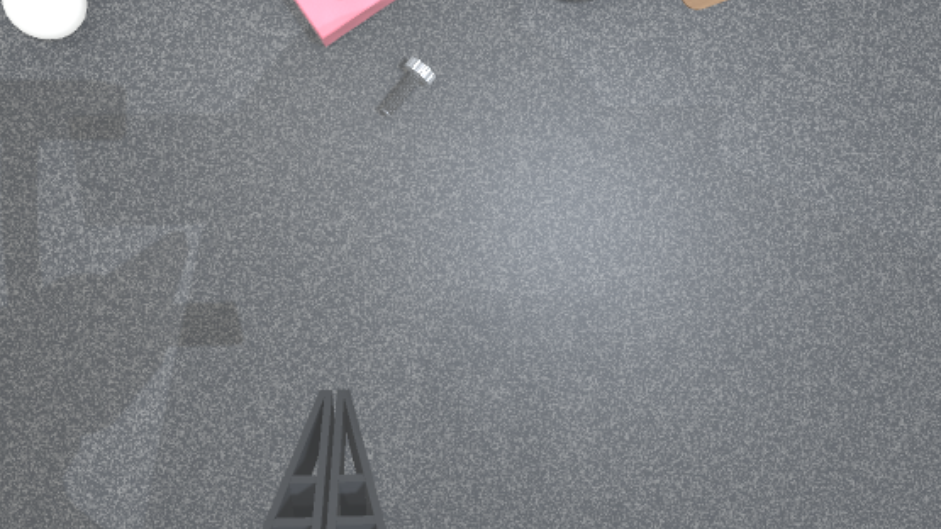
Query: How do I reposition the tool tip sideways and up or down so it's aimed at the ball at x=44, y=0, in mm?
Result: Left 171 mm, then up 29 mm
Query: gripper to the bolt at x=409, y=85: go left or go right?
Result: Right
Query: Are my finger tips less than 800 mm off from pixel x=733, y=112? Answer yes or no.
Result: Yes
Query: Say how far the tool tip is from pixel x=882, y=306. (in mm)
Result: 411 mm
